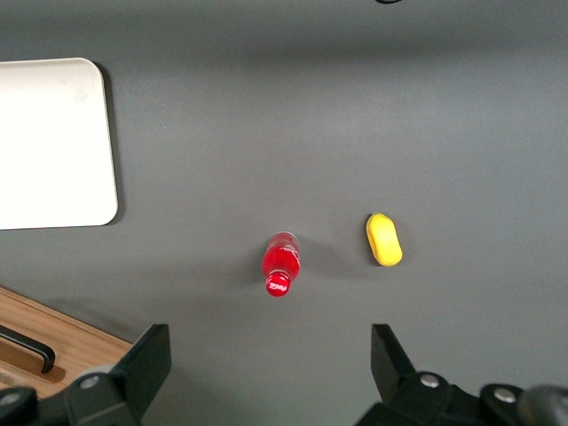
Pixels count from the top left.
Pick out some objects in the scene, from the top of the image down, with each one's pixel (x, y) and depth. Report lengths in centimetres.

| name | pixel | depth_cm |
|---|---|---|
| white tray | [56, 166] | 56.6 |
| yellow object | [381, 230] | 53.1 |
| red bottle | [280, 265] | 43.6 |
| wooden drawer | [78, 346] | 53.6 |

